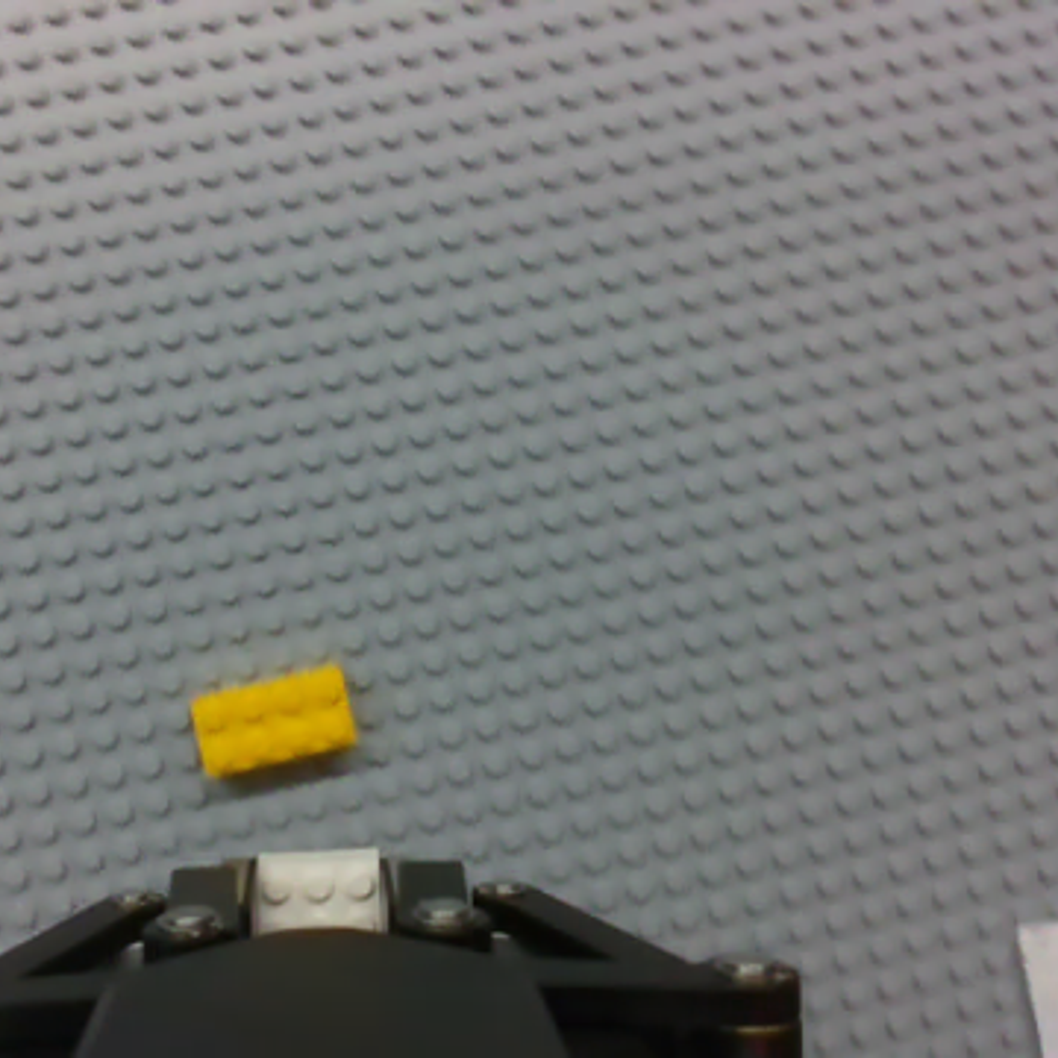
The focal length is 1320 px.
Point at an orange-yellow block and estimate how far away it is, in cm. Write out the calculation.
Pixel: (274, 721)
Edge pixels: (198, 741), (352, 702)
Apparent size = √((352 − 198)² + (741 − 702)²) = 159 px
Real size ≈ 3.3 cm
Depth = focal length × real size / apparent size = 1320 × 3.3 / 159 = 27.4 cm
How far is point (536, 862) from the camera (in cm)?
28.3
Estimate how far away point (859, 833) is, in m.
0.286
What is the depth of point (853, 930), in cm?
28.6
